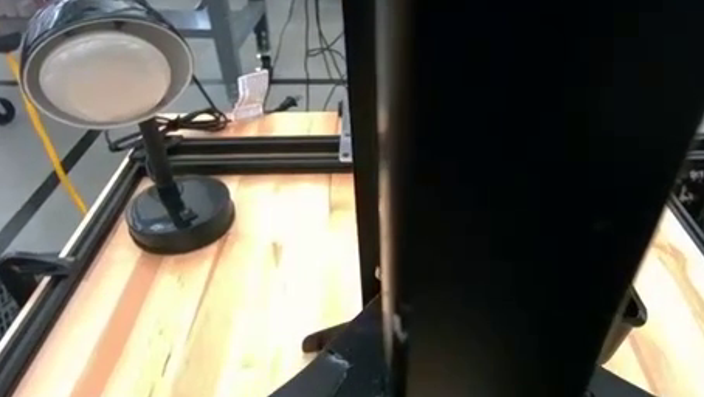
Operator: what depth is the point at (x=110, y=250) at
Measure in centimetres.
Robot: The depth is 64.1 centimetres.
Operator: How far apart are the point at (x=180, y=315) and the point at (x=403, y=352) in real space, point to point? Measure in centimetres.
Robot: ~55.1 centimetres
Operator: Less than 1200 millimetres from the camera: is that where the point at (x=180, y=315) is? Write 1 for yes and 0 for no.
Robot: 1
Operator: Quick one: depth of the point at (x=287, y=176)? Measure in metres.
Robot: It's 0.765 metres away.
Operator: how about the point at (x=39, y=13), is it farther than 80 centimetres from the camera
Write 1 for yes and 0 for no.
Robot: 0
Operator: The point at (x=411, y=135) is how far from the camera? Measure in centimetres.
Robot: Close to 4.2 centimetres.
